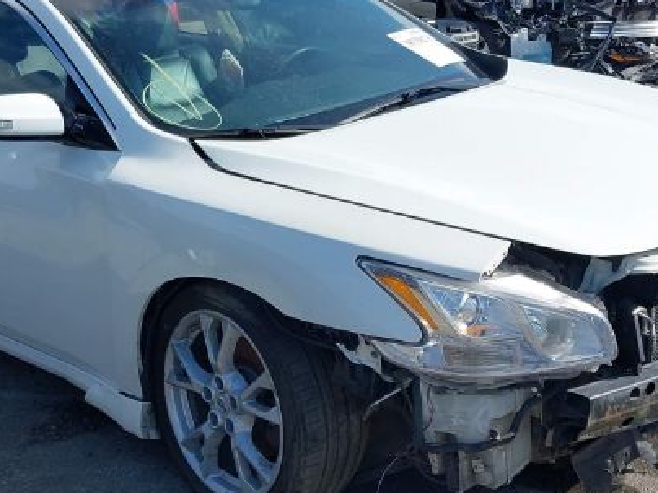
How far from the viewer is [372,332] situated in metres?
2.87

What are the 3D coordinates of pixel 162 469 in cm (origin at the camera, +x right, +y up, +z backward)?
(-58, -77, -383)

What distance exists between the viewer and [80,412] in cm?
427

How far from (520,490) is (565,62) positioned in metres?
5.64

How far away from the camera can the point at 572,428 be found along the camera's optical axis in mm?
2931

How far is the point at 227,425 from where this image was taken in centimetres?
341

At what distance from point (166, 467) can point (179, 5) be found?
1.65 metres

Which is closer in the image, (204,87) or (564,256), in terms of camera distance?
(564,256)

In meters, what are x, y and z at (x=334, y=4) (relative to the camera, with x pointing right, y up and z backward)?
(0.02, 0.97, -4.46)

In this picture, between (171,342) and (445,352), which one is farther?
(171,342)

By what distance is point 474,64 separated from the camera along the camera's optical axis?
175 inches

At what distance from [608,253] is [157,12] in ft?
6.16

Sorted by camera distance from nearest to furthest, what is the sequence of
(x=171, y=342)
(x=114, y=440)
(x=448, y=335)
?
1. (x=448, y=335)
2. (x=171, y=342)
3. (x=114, y=440)

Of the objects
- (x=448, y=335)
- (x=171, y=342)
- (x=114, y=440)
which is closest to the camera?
(x=448, y=335)

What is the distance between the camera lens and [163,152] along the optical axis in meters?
3.44

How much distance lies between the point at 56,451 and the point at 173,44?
152 centimetres

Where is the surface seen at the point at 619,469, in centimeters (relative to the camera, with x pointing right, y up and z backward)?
(77, -60, -311)

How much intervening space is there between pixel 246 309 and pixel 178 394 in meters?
0.54

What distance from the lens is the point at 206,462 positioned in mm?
3513

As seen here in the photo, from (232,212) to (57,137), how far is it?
2.52 feet

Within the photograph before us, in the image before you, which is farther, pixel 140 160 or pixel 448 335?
pixel 140 160

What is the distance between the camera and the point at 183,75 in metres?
3.75

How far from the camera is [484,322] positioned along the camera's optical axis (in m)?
2.85
